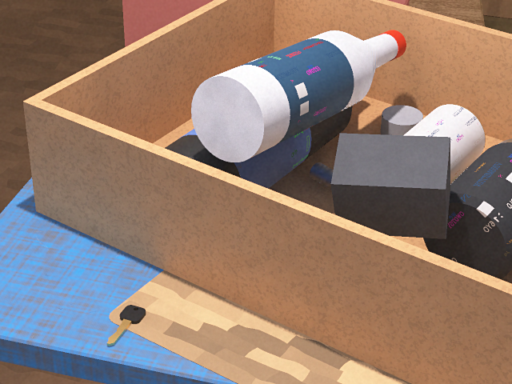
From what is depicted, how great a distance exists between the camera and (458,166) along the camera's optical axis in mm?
1053

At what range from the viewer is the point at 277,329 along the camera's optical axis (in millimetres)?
908

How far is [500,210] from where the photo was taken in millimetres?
909

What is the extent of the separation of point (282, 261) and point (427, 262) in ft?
0.446

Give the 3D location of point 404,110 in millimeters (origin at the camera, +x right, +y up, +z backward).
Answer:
(160, 88, -1174)

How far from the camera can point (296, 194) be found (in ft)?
3.530

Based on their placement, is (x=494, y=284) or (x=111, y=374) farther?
(x=111, y=374)

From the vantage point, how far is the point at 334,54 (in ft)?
3.285

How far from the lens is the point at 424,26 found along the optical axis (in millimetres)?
1162

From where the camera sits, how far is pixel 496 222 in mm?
906

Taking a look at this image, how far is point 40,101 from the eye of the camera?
0.986 metres

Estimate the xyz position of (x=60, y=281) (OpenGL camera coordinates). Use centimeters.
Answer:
(-17.2, -7.9, -96.0)

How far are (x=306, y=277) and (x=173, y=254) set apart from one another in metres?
0.142

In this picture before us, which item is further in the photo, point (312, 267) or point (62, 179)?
point (62, 179)

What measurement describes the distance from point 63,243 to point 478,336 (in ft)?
1.334

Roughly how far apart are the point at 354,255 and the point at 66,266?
0.940ft

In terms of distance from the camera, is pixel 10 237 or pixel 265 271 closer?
pixel 265 271
